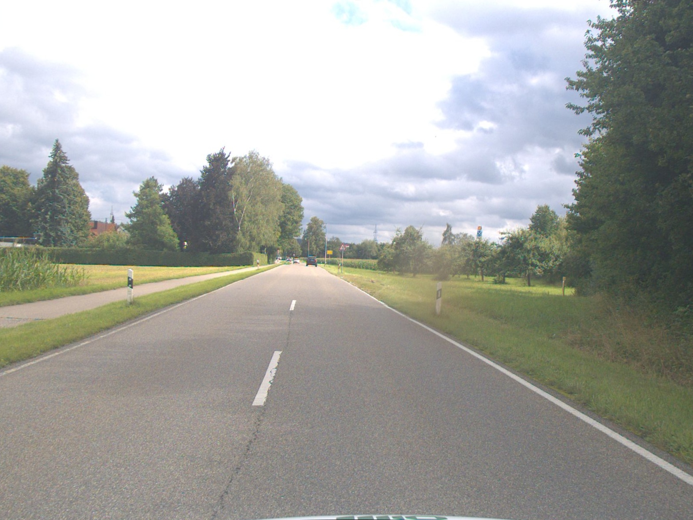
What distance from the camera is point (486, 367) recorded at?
9723mm

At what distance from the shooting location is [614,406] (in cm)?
709

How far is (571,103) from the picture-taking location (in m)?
17.8

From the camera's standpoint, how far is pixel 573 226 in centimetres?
4017

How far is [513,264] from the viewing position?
74313mm

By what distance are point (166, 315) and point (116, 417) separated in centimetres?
1030

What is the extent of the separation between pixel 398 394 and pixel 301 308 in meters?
11.8

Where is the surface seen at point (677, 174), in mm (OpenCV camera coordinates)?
(6851, -1681, 14396)

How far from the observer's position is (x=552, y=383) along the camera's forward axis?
8.67 metres

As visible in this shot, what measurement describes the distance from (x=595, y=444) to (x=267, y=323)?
10478mm

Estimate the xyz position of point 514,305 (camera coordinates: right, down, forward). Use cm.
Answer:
(554, 142, 2306)

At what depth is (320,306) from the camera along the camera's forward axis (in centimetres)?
2049

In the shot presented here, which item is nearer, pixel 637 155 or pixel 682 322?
pixel 682 322

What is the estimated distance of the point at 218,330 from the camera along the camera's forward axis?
1396cm

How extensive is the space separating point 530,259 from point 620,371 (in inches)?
2569

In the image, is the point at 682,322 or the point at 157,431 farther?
the point at 682,322

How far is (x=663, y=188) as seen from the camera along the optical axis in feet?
45.7

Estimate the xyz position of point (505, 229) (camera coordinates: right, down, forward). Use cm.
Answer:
(1749, -321, 7685)

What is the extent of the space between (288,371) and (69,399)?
286cm

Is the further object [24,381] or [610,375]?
[610,375]

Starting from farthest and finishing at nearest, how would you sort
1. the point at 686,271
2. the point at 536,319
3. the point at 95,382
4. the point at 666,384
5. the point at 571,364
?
1. the point at 536,319
2. the point at 686,271
3. the point at 571,364
4. the point at 666,384
5. the point at 95,382

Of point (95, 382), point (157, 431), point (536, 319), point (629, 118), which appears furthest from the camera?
point (536, 319)

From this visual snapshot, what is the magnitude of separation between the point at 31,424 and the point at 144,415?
985 mm
